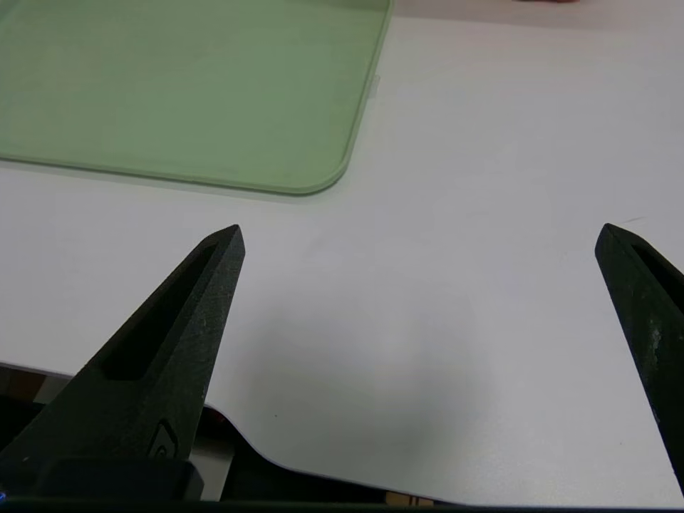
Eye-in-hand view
Question: Find the depth of pixel (417, 137). In centimetres, please.
Answer: 34.7

Question: From the camera, how far is pixel (199, 191), in centimetres?
Answer: 34.2

Question: Find the depth of pixel (34, 479). In centimetres, please.
Answer: 6.0

Question: Estimate how far from the lens pixel (311, 187) is. In centimetres, please.
Answer: 32.3

